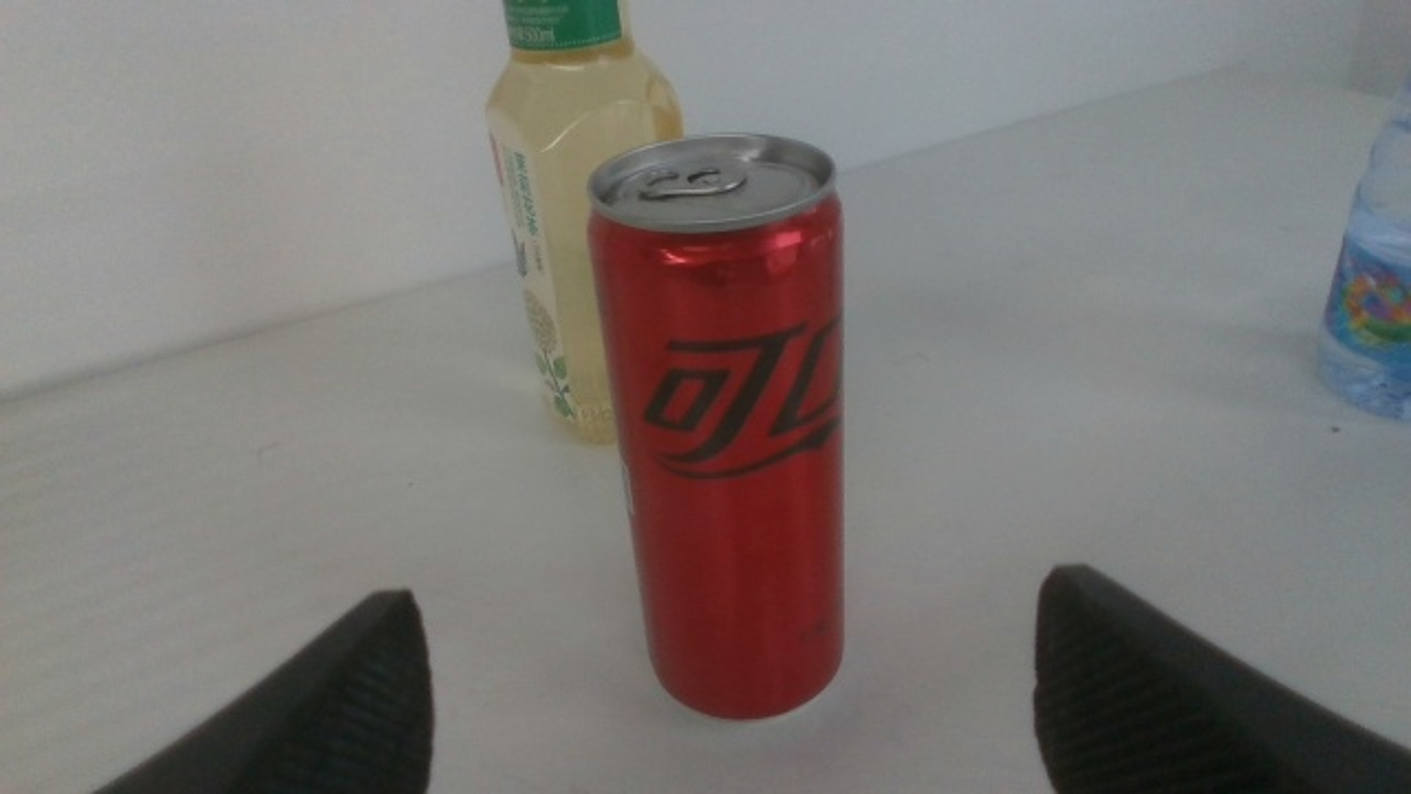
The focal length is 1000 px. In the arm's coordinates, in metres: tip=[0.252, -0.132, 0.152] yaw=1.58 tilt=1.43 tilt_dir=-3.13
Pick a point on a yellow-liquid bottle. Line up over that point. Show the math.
Yellow-liquid bottle: at (569, 210)
Where the gripper would land: below the picture
Gap right in the picture ≈ -0.049 m
Gap up in the picture ≈ 0.241 m
Picture right, in the arm's axes = (cos(yaw), sin(yaw)) = (cos(1.58), sin(1.58)) = (-0.009, 1.000)
Picture up, in the arm's axes = (-sin(yaw), cos(yaw)) = (-1.000, -0.009)
Move = gap right * picture right + gap up * picture up = -0.049 * (-0.009, 1.000) + 0.241 * (-1.000, -0.009) = (-0.241, -0.051) m
Target = tip + move = (0.252, -0.132) + (-0.241, -0.051) = (0.011, -0.183) m
Distance to move = sqrt((-0.241)^2 + (-0.051)^2) = 0.246 m
Already lined up (within 0.02 m)? 0.246 >= 0.02, so no
